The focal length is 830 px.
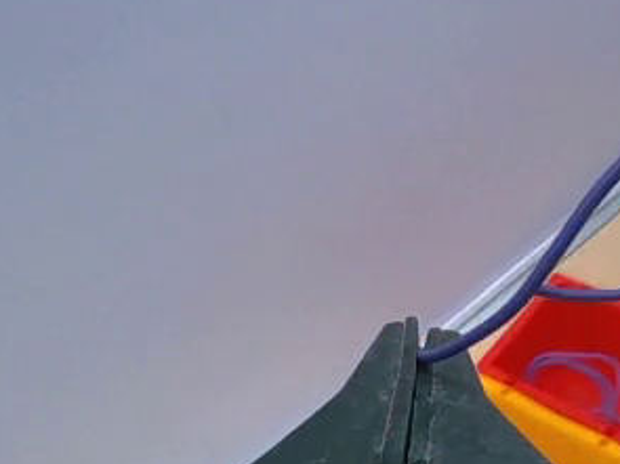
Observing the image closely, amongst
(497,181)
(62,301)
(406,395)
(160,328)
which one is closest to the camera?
(406,395)

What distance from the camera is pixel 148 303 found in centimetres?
58.1

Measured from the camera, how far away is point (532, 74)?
0.683 metres

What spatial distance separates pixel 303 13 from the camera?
0.535 metres

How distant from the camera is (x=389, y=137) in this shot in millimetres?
629

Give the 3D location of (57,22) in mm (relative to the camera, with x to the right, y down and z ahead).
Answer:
(-129, -109, 458)

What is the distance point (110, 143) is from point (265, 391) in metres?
0.273

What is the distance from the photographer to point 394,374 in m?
0.114

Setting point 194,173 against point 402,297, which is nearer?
point 194,173

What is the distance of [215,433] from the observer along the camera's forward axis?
0.684 metres

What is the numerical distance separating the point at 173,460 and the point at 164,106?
0.302m

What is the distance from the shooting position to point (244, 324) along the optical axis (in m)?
0.640

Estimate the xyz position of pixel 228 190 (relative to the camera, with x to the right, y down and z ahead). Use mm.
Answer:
(-53, -28, 569)

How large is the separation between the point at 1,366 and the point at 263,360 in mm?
202

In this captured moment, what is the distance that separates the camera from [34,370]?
1.822 ft

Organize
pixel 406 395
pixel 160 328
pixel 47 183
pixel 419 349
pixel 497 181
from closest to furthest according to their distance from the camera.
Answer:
pixel 406 395 < pixel 419 349 < pixel 47 183 < pixel 160 328 < pixel 497 181

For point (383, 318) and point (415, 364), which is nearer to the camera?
point (415, 364)

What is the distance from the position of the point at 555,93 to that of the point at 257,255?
1.007 ft

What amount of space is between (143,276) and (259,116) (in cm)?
13.0

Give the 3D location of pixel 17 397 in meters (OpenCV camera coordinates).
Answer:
(-0.183, 0.106, 0.558)

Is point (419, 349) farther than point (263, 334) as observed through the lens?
No

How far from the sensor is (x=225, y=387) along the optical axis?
665mm

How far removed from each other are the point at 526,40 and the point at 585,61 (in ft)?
0.291
